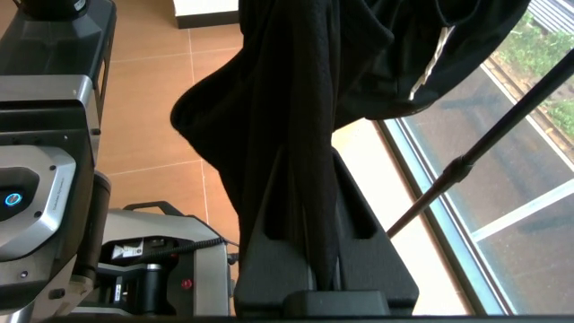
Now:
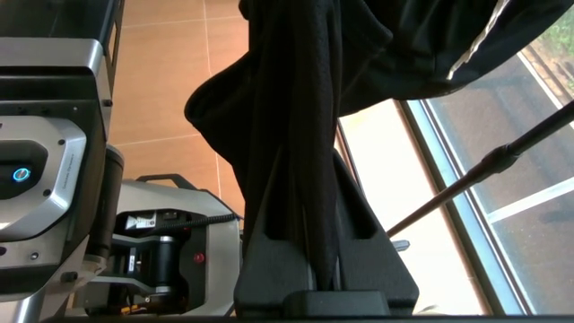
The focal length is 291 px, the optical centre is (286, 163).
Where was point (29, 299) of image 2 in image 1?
[19, 312]
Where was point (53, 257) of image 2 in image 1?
[42, 274]
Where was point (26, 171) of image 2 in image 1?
[18, 196]
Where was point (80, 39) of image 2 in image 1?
[71, 76]
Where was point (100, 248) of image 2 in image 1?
[86, 270]
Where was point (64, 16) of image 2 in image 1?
[56, 56]
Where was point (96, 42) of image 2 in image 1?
[86, 77]
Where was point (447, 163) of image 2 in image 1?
[426, 180]
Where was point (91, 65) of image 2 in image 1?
[81, 98]
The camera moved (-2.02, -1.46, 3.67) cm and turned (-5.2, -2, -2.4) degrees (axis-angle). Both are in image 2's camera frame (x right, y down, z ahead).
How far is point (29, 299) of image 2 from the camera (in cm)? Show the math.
Match in image 1: (19, 312)
Lens distortion: small
Corrected for the turn = (19, 312) rotated by (5.2, 2, 2.4) degrees = (42, 266)
Parallax in y = 266 - 299 = -33 px
Pixels from centre = 266 - 163 = 103 px
Depth = (focal length * move down - pixels from centre * move ahead) / parallax = (291 * (-1.46) - 103 * 3.67) / (-33) = (-424.86 - 378.01) / (-33) = -802.87 / (-33) = 24.3 cm
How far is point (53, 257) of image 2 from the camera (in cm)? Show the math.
Match in image 1: (42, 274)
Lens distortion: small
Corrected for the turn = (42, 274) rotated by (5.2, 2, 2.4) degrees = (62, 233)
Parallax in y = 233 - 257 = -24 px
Pixels from centre = 233 - 163 = 70 px
Depth = (focal length * move down - pixels from centre * move ahead) / parallax = (291 * (-1.46) - 70 * 3.67) / (-24) = (-424.86 - 256.9) / (-24) = -681.76 / (-24) = 28.4 cm
